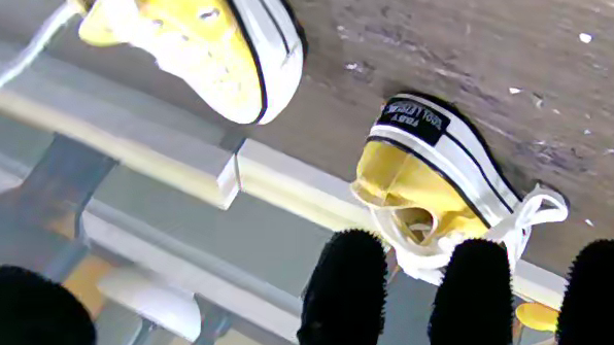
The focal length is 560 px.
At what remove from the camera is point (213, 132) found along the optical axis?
28.45 inches

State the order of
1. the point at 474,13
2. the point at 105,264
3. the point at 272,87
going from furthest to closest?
1. the point at 105,264
2. the point at 272,87
3. the point at 474,13

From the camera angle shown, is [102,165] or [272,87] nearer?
[272,87]

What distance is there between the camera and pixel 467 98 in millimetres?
301

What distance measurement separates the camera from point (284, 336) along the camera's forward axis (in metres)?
0.621

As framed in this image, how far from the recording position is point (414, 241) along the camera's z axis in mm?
358

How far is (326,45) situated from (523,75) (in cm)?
13.4

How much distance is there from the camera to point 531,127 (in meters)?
0.290

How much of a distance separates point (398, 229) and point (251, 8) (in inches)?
6.41

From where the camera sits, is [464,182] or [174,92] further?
[174,92]

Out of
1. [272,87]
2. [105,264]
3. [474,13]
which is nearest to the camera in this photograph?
[474,13]

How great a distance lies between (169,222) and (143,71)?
17.7 centimetres

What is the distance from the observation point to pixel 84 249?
2.422ft

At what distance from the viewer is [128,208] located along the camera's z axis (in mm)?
739

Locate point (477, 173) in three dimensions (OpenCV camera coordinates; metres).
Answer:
(0.104, 0.000, 0.331)

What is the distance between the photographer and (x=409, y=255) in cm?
35.6

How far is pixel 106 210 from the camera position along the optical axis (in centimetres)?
74.8

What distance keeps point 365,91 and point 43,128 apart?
1.884 ft

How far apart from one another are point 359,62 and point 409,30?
0.073 metres

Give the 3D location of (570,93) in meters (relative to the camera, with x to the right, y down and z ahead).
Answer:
(0.117, -0.036, 0.236)

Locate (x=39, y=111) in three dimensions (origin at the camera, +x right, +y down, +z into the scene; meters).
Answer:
(-0.335, -0.075, 0.828)

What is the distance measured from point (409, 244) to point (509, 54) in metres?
0.157

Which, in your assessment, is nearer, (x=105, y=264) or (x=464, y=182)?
(x=464, y=182)
